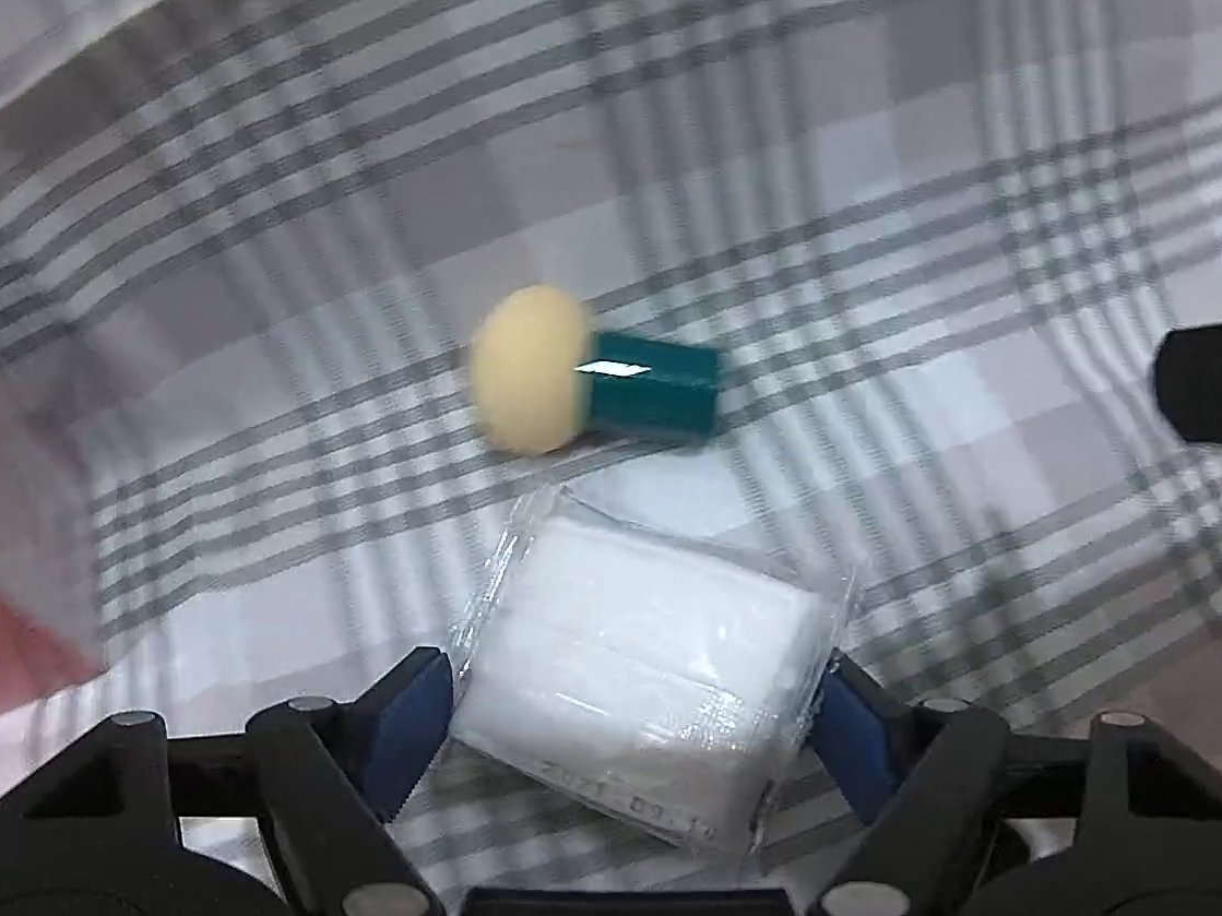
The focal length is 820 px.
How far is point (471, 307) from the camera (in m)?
0.196
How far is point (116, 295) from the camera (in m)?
0.164
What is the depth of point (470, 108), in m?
0.158
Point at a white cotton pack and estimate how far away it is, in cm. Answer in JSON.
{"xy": [642, 671], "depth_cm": 14.2}
